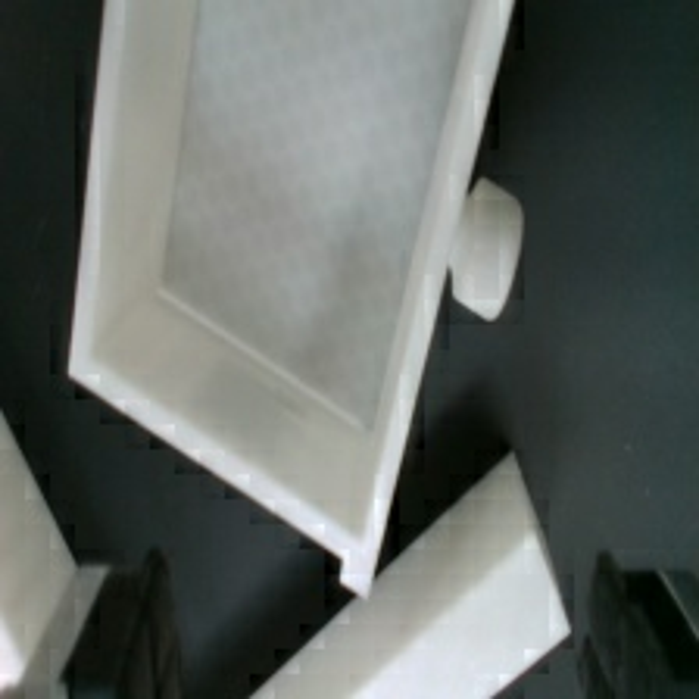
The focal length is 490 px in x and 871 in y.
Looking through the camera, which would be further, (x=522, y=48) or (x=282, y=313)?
(x=282, y=313)

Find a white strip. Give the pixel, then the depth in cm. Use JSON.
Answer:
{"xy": [469, 610], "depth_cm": 14.2}

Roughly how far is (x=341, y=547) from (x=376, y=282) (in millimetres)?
51

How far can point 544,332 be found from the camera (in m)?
0.157

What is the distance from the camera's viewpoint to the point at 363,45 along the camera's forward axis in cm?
14.8

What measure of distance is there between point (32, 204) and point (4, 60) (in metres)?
0.027

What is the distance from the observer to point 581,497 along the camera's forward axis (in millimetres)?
165

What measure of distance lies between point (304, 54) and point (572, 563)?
0.130 m

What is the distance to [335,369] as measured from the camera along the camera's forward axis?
0.546ft

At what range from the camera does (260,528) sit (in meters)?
0.180

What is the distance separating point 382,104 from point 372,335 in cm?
4.2

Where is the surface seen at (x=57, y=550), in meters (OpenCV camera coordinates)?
(-0.110, 0.043, 0.183)

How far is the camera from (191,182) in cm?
16.0

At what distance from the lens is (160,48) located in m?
0.134

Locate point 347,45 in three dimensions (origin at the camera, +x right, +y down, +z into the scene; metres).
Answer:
(-0.002, -0.050, 0.148)

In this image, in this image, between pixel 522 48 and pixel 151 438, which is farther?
pixel 151 438

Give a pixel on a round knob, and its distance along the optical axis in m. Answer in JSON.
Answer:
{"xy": [491, 244], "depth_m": 0.126}

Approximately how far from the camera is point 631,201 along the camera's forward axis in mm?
148
